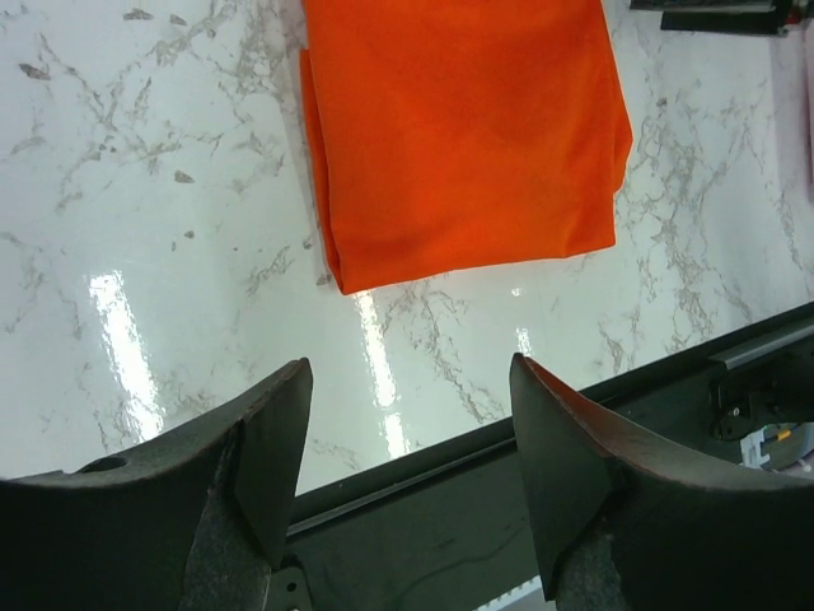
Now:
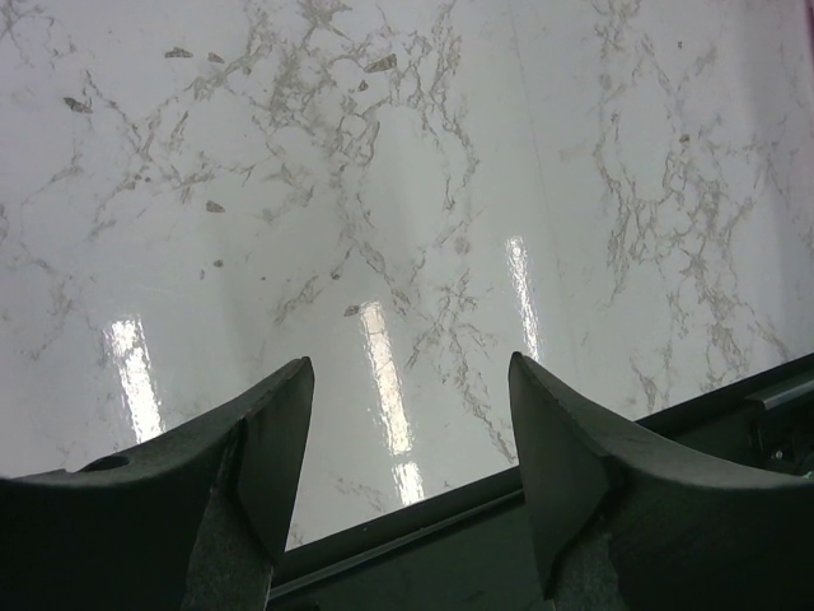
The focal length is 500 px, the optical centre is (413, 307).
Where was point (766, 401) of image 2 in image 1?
[728, 361]
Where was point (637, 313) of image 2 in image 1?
[607, 279]
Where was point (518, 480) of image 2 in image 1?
[487, 440]
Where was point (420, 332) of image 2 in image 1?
[392, 300]
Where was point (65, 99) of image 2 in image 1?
[21, 66]
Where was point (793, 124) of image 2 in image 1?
[772, 86]
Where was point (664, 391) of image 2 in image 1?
[630, 353]
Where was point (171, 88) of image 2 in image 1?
[132, 53]
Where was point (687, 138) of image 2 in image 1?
[664, 101]
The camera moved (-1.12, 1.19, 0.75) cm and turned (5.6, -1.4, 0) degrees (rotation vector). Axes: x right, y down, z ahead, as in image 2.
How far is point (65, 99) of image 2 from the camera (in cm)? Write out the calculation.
Same point in image 1: (21, 66)
Lens distortion: small
With the camera's turn undone = (21, 66) rotated by (-5.6, 1.4, 0) degrees = (55, 127)
Disparity in y = 127 − 99 = 28 px
Pixels from centre = 127 − 307 = -180 px
Depth = (focal length × move down − pixels from centre × move ahead) ÷ disparity = (500 × 1.19 − (-180) × 0.75) ÷ 28 = (595 − (-135)) ÷ 28 = 730 ÷ 28 = 26.1 cm
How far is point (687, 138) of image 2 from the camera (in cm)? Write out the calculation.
Same point in image 1: (664, 101)
Lens distortion: small
With the camera's turn undone = (664, 101) rotated by (-5.6, 1.4, 0) degrees = (670, 154)
Disparity in x = 670 − 687 = -17 px
Pixels from centre = 670 − 413 = 257 px
Depth = (focal length × move right − pixels from centre × move ahead) ÷ disparity = (500 × (-1.12) − 257 × 0.75) ÷ (-17) = (-560 − 192.75) ÷ (-17) = -752.75 ÷ (-17) = 44.3 cm
